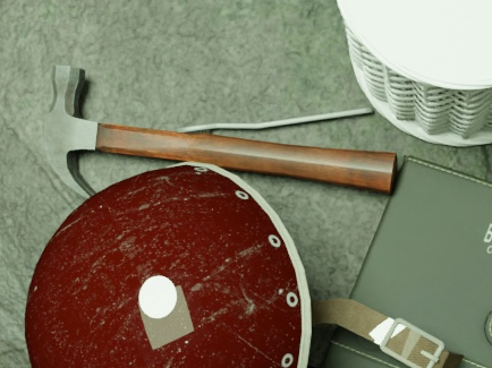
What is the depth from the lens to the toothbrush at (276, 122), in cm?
87.4
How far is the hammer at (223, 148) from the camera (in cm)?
86.3
